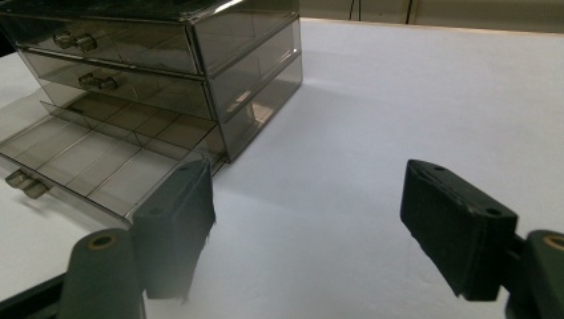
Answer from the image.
<question>Check whether the distance from the camera to pixel x=518, y=60 is below 60 cm.</question>
<answer>yes</answer>
<question>Range to pixel x=113, y=238? Report lengths in cm. Number only.</question>
<answer>6.6</answer>
<question>What's the camera depth reading for pixel x=95, y=49? Report lengths in cm. Number only.</question>
<answer>21.0</answer>
